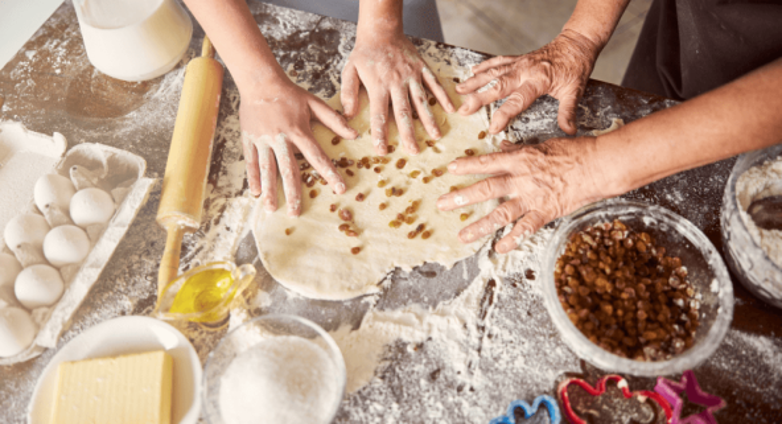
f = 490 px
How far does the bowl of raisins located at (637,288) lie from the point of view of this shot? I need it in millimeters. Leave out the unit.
523
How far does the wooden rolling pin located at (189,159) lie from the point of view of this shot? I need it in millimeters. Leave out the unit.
606
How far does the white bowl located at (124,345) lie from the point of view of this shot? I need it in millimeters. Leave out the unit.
533
